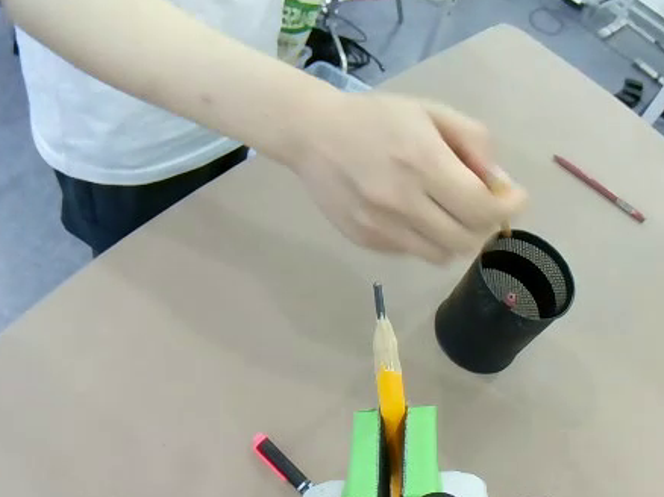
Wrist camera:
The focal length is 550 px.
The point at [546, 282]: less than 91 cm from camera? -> yes
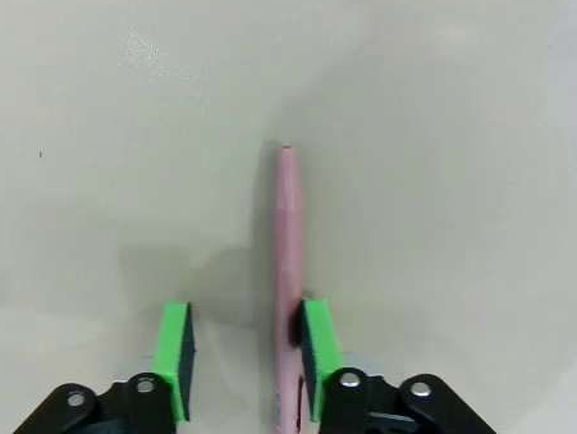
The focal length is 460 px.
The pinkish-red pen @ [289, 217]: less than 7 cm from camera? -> no
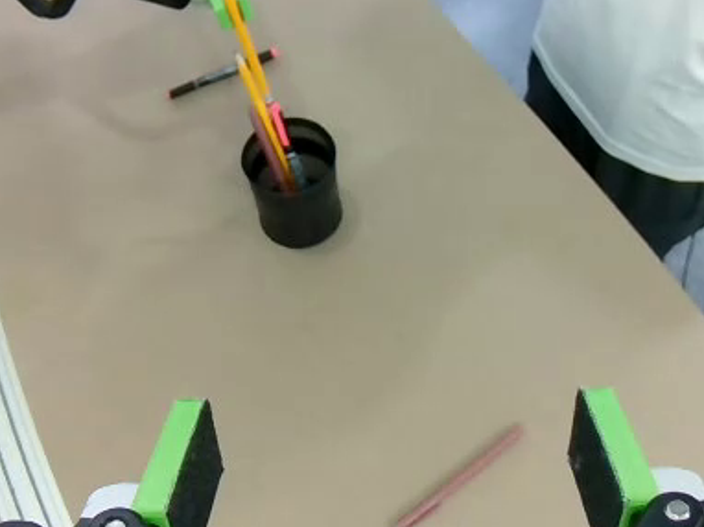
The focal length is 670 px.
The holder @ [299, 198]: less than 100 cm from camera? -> yes
